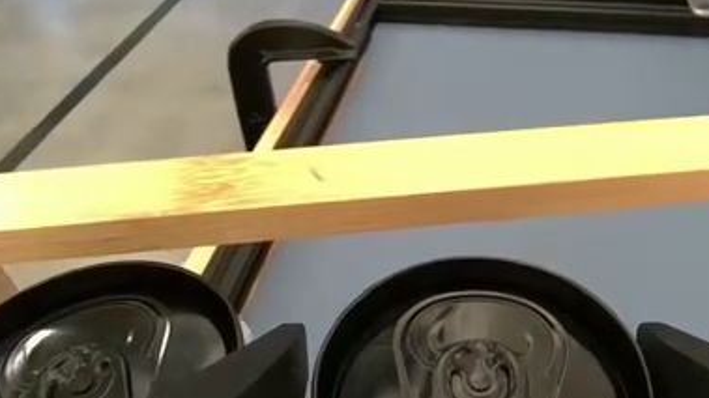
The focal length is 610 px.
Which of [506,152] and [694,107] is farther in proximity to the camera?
[694,107]

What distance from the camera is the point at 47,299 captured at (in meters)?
0.118

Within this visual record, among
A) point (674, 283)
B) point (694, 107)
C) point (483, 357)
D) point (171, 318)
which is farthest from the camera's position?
point (694, 107)

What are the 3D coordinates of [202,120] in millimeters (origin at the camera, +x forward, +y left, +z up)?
(2312, 548, 283)

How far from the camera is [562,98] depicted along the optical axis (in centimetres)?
47.7

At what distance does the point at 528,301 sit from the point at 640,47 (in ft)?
1.660

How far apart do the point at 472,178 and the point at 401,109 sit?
1.223 feet

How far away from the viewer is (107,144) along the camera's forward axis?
7.338 feet

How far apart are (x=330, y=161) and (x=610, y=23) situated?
0.506 m

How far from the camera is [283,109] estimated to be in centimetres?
47.5

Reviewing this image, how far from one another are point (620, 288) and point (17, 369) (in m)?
0.311

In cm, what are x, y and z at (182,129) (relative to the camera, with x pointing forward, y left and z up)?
(227.5, 61.2, 24.4)

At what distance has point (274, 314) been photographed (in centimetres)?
34.0

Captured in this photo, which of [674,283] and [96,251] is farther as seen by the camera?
[674,283]

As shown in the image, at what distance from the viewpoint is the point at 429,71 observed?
52.9 centimetres

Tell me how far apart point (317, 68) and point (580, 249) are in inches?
10.50

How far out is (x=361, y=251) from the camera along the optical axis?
1.234ft

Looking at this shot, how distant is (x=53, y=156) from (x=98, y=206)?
7.582 feet

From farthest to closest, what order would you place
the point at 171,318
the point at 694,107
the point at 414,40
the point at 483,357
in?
the point at 414,40, the point at 694,107, the point at 171,318, the point at 483,357

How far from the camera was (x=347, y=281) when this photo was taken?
36.0 centimetres

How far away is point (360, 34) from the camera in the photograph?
1.842 ft

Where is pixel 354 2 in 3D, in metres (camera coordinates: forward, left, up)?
(0.614, -0.002, 0.192)

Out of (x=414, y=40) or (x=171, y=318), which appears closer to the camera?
(x=171, y=318)
